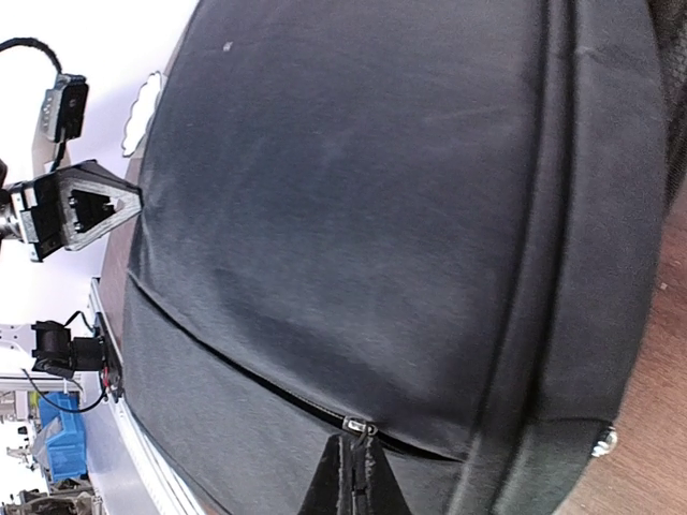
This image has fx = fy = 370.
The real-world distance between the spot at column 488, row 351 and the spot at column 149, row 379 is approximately 9 in.
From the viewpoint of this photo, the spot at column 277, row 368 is 5 in away.
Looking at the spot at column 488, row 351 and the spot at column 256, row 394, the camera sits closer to the spot at column 488, row 351.
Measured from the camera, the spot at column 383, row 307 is 5 in away.
